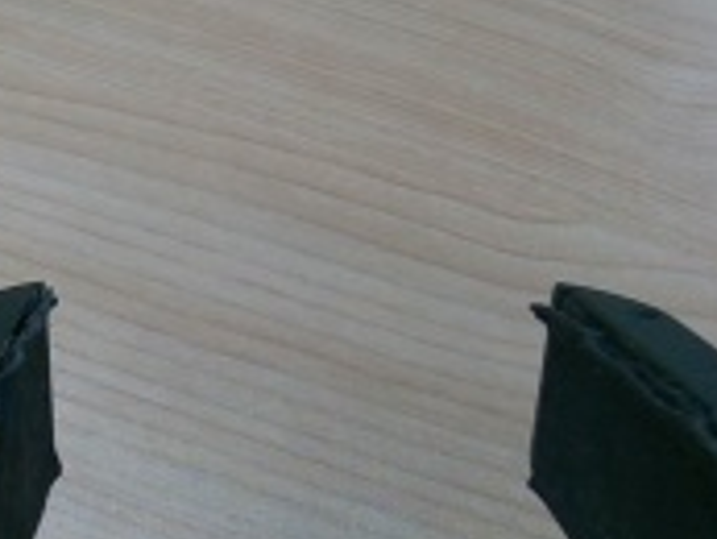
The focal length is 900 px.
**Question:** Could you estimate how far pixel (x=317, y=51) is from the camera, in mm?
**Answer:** 223 mm

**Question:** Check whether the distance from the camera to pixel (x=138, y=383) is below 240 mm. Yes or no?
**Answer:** yes

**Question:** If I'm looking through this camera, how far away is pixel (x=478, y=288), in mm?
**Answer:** 184 mm

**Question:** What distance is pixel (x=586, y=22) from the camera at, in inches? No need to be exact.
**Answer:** 10 in

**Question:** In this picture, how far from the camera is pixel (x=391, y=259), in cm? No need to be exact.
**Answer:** 19 cm

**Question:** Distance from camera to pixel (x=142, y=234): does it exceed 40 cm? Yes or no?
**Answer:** no

